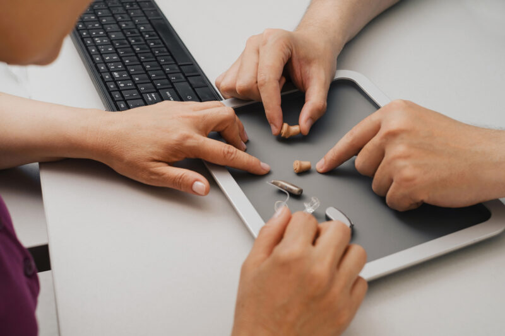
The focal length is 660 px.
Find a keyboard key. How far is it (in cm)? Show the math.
Position in the image: (171, 41)
Opposite edges: (155, 19), (187, 63)
Span in the image = √((187 − 155)² + (63 − 19)²) = 54 px
Physical span ≈ 6.3 cm
Distance = focal length × physical span / span in the image = 660 × 6.3 / 54 = 77.0 cm
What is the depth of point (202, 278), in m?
0.559
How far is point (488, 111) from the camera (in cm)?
70.7
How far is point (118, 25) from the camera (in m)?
0.797
